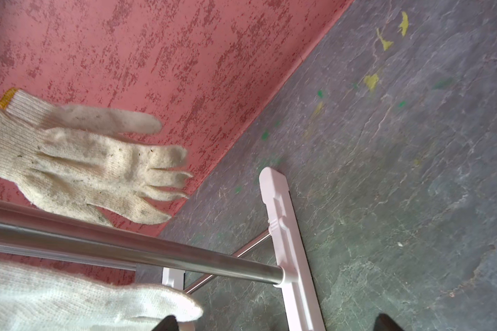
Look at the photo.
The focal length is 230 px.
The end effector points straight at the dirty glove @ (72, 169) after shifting 8.1 inches left and 0.3 inches up.
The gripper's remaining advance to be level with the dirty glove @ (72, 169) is 6.2 inches.
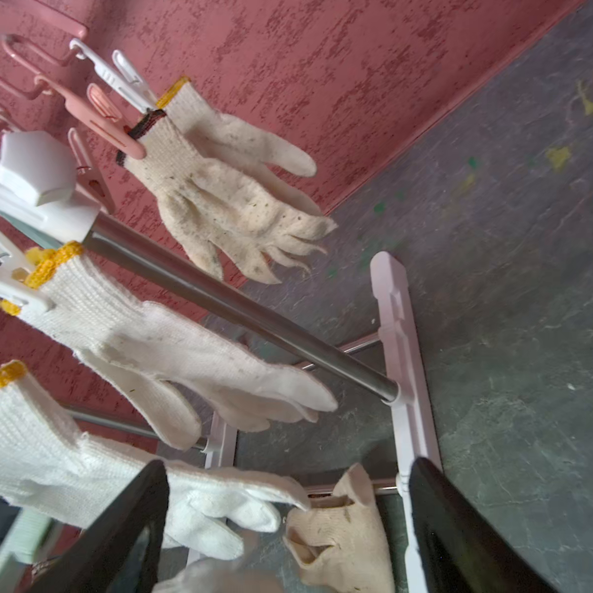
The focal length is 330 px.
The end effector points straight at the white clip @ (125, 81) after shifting 5.5 inches left and 4.3 inches up.
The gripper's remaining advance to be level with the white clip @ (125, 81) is 10.3 inches.
